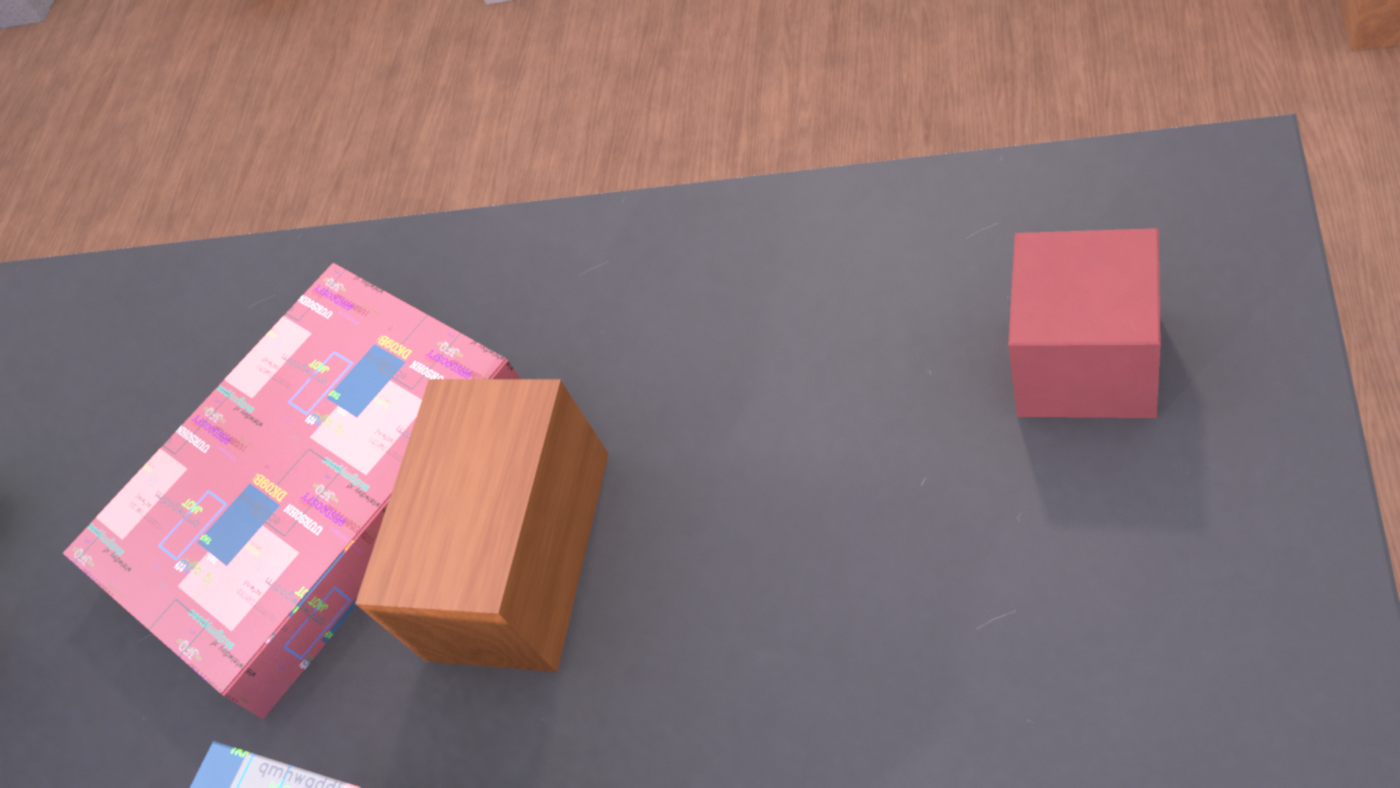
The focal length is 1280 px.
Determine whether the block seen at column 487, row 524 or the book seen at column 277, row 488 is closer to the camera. The block
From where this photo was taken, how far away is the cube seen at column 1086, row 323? Approx. 45.6 centimetres
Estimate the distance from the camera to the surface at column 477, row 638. Approx. 47.6 centimetres
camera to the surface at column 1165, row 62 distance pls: Approx. 157.6 centimetres
